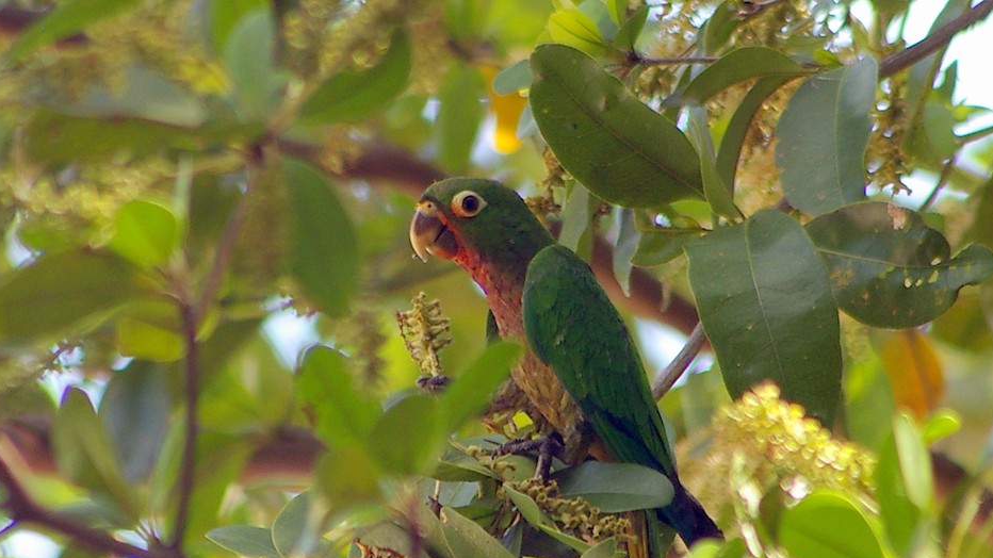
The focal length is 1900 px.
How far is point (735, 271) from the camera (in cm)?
83.4
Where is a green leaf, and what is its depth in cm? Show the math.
Location: (768, 311)
Edge pixels: (730, 226), (827, 423)
Apparent size = √((827 - 730)² + (423 - 226)²) = 220 px
Actual size ≈ 9.5 cm
Distance from the camera = focal length × actual size / apparent size = 1900 × 9.5 / 220 = 82.0 cm
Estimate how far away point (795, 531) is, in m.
0.72
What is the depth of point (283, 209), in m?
0.68
